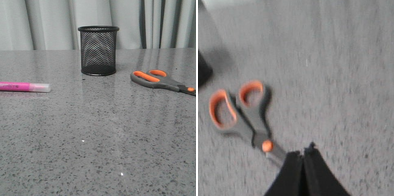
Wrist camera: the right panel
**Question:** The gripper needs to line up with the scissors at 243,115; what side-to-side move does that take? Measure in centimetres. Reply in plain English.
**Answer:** The horizontal offset in the image from the tool tip to the scissors at 243,115 is 6.6 centimetres left.

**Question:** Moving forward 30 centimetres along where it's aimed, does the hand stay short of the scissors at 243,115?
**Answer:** no

